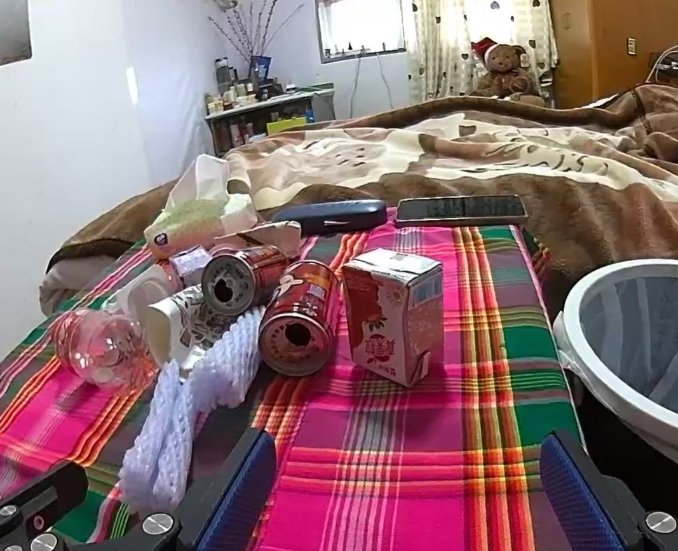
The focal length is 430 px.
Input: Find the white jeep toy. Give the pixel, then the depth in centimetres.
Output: Not visible
Input: Give a pixel on a plaid cloth, and its distance along the optical axis in centimetres.
Output: (x=415, y=528), 17 cm
